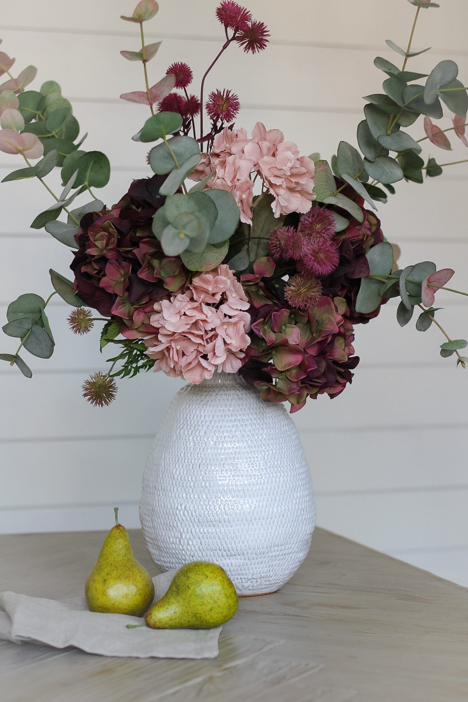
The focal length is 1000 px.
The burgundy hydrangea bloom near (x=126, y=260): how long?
0.160 metres
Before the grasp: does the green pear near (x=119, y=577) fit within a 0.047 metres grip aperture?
nope
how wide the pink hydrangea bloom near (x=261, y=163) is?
0.117 metres
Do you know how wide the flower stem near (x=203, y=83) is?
0.003 metres
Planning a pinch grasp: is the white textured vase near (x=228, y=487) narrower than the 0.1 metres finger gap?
nope
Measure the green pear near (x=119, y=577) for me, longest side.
0.110 metres
